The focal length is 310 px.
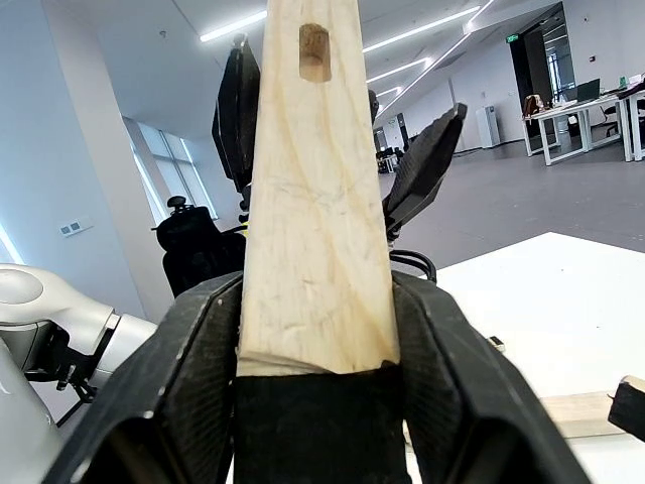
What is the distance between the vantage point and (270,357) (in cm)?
6.8

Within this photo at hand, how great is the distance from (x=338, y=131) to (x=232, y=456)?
0.09 meters

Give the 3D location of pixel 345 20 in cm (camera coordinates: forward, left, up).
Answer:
(10.0, -0.9, 7.8)

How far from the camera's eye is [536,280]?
538 mm

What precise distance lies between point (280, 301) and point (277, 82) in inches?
2.54

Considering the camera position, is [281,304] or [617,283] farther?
[617,283]

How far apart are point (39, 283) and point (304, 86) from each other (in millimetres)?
303

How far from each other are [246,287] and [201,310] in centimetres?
1.2

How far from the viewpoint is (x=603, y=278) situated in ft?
1.57

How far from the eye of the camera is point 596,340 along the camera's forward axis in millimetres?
374

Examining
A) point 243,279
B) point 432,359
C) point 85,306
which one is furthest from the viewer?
point 85,306

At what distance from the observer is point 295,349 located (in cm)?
6.9

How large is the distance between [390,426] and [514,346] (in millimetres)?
435

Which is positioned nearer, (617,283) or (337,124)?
(337,124)

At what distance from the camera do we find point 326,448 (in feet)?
0.22

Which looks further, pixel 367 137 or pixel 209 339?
pixel 367 137

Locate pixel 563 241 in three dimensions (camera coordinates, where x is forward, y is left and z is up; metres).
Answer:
(0.635, -0.506, 0.042)

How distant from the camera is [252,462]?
0.07m

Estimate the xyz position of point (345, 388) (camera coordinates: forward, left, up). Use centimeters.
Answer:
(6.8, -0.6, -2.8)

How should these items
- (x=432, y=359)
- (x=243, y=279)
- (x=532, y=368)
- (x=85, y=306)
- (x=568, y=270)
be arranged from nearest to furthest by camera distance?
1. (x=432, y=359)
2. (x=243, y=279)
3. (x=85, y=306)
4. (x=532, y=368)
5. (x=568, y=270)

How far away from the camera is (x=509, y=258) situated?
2.134 feet

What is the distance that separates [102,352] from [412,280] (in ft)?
1.01

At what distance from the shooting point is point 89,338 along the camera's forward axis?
0.27 metres
